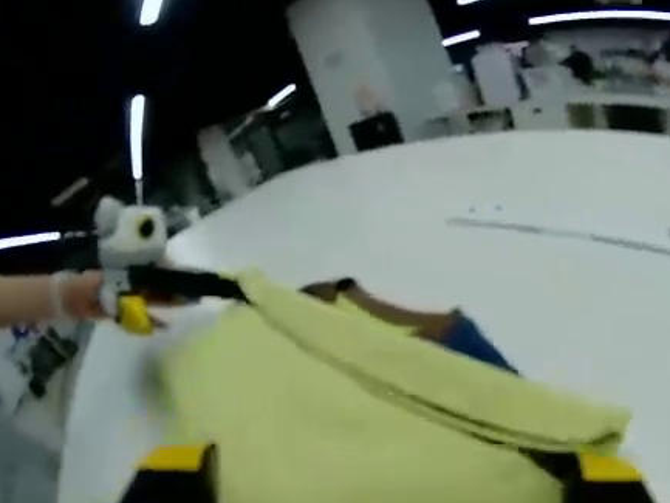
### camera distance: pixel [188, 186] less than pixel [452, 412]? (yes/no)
no

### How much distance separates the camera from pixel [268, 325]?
approx. 29.7 cm

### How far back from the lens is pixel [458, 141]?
approx. 88.5 cm

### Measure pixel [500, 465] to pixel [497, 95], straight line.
approx. 243.3 cm

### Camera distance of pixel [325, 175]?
approx. 109.4 cm

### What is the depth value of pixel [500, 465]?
approx. 10.3 cm

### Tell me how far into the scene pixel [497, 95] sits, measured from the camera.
approx. 192.0 cm

